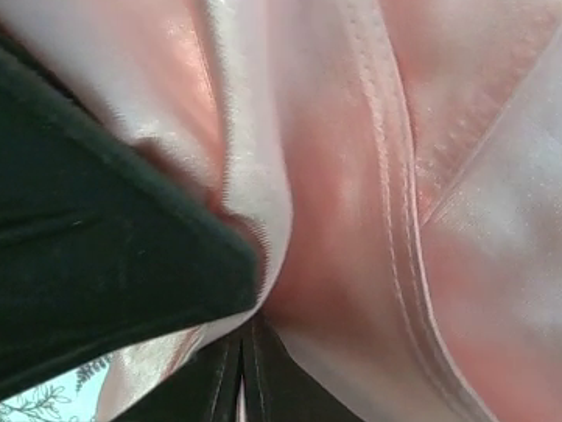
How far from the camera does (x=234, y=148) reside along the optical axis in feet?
0.438

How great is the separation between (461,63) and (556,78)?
0.017 metres

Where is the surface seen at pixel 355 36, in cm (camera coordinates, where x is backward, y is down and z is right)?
(-12.5, -3.5, 1.5)

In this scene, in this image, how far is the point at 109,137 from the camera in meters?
0.085

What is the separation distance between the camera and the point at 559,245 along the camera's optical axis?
0.401ft

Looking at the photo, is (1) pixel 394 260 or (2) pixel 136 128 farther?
(1) pixel 394 260

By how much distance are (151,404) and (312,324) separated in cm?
6.1

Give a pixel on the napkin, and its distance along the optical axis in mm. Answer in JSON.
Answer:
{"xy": [498, 178], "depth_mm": 124}

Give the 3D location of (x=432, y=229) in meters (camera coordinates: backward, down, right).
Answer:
(-0.128, 0.004, 0.031)

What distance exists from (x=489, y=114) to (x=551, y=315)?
42 mm

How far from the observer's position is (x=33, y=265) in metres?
0.087

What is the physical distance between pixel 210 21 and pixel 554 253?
8.4 centimetres

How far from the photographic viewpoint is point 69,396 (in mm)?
182

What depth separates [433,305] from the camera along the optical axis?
13.0 cm

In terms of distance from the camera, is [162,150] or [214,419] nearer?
[214,419]

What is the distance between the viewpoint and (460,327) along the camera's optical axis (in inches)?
5.13

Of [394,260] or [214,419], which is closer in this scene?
[214,419]

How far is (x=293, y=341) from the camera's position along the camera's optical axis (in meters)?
0.143
